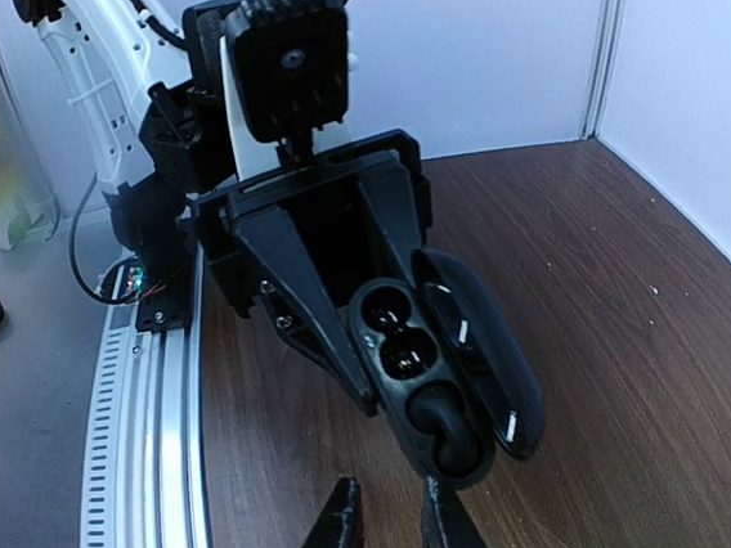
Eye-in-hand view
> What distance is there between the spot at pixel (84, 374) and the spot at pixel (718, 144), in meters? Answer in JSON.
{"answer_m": 0.901}
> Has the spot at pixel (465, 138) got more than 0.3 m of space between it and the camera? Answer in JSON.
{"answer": true}
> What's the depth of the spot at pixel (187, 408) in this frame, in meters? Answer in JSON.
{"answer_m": 0.392}
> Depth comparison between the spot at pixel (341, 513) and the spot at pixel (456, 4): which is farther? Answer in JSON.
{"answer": "spot at pixel (456, 4)"}
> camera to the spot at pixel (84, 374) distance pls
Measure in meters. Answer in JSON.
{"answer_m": 0.416}
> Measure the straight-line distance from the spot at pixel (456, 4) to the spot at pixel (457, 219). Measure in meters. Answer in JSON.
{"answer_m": 0.342}
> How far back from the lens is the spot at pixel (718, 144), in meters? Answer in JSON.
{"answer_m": 0.480}
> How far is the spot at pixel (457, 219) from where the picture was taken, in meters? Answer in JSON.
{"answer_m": 0.569}
